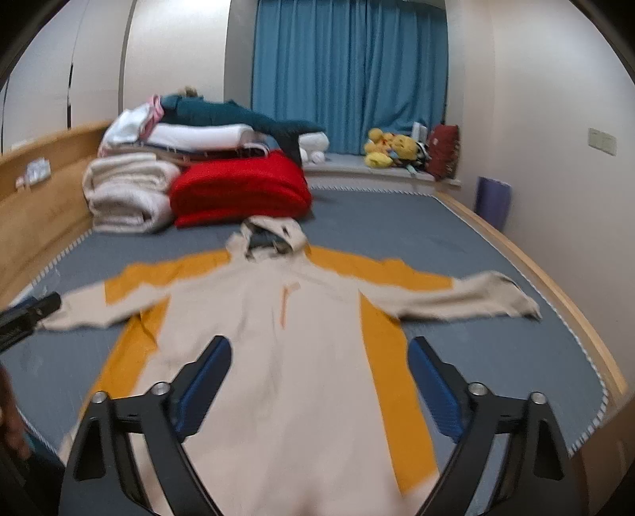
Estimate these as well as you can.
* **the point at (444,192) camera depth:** 138 centimetres
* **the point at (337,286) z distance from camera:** 60 centimetres
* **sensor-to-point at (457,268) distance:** 71 centimetres
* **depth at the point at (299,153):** 101 centimetres
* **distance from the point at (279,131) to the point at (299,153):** 14 centimetres
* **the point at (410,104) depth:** 167 centimetres
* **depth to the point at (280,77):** 154 centimetres
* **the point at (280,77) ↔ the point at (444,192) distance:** 156 centimetres
